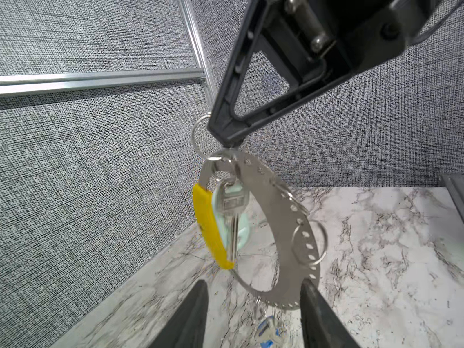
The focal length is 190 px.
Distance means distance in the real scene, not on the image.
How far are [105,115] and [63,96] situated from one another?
0.282ft

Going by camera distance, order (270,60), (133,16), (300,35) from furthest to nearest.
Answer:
(133,16) → (270,60) → (300,35)

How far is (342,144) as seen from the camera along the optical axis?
62.2 centimetres

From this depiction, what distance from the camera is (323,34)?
9.6 cm

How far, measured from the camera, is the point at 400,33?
76 mm

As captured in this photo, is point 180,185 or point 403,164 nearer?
point 403,164

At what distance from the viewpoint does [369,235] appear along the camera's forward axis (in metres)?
0.40

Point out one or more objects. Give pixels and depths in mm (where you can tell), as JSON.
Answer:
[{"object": "blue-headed key", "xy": [267, 331], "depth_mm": 301}, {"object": "small split ring", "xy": [308, 241]}, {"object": "silvery key", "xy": [232, 211]}, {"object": "keyring", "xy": [281, 228]}, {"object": "yellow sleeve", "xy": [206, 228]}]

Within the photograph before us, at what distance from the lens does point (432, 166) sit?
498 mm

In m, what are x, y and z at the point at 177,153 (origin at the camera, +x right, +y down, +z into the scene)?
(-0.195, -0.067, 0.742)

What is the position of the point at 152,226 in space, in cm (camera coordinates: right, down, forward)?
(-25.3, 15.9, 65.4)

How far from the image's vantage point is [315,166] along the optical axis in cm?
70.6

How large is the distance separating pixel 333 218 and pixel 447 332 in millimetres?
280

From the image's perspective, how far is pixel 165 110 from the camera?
70.9 cm

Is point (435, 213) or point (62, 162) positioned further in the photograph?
point (62, 162)

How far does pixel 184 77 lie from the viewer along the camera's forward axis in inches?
28.89

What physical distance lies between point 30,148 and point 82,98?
0.504ft

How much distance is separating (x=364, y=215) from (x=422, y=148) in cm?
26.8
